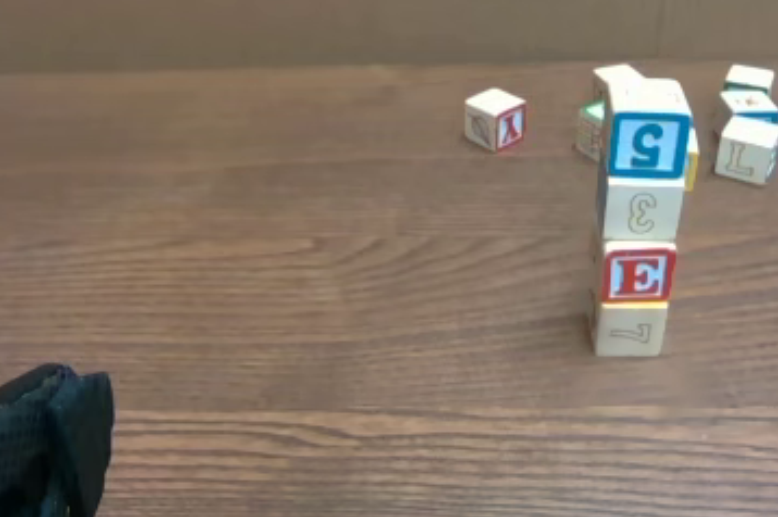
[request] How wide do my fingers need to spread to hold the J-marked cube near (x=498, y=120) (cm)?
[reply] 4.0 centimeters
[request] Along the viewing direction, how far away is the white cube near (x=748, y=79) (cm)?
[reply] 49.7 centimeters
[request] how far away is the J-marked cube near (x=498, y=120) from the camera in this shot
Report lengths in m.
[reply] 0.469 meters
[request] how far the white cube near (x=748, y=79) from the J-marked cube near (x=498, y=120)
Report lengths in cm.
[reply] 18.4 centimeters
